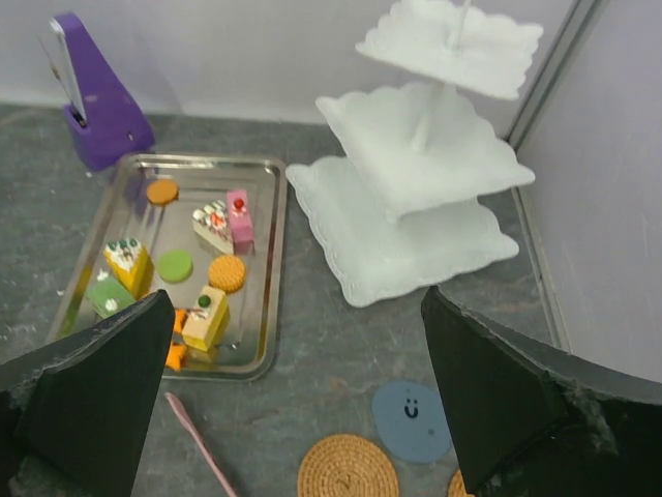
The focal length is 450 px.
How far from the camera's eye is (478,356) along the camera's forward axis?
0.351ft

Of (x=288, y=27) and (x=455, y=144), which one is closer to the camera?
(x=455, y=144)

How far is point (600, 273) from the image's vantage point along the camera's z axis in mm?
551

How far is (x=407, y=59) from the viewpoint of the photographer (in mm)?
410

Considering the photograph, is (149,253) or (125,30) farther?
(125,30)

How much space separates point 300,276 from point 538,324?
298mm

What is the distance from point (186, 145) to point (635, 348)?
0.643 m

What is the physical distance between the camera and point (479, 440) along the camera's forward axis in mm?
106

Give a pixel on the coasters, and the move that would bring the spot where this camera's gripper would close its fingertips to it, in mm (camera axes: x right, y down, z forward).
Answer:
(345,471), offset (26, 202, 291)

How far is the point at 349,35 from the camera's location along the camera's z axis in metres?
0.654

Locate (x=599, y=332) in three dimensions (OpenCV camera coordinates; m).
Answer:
(0.313, 0.099, 0.541)

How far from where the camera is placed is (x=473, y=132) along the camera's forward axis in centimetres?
54.7

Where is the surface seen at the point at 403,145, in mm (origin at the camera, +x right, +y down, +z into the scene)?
(84, -120, 531)

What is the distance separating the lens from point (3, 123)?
0.694 m

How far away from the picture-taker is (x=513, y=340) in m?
0.102

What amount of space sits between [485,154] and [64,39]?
0.527 meters

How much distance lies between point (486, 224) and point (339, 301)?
0.234m

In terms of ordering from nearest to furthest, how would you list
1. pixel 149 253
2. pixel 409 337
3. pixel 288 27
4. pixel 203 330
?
1. pixel 203 330
2. pixel 409 337
3. pixel 149 253
4. pixel 288 27
